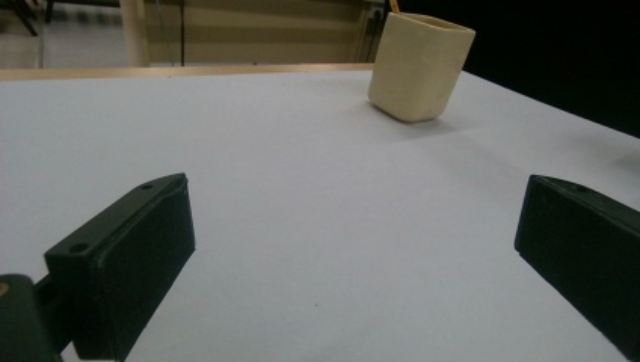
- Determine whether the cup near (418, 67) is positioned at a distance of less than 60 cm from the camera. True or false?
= true
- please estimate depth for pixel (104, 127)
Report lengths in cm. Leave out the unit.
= 28.0
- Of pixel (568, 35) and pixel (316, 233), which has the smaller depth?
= pixel (316, 233)
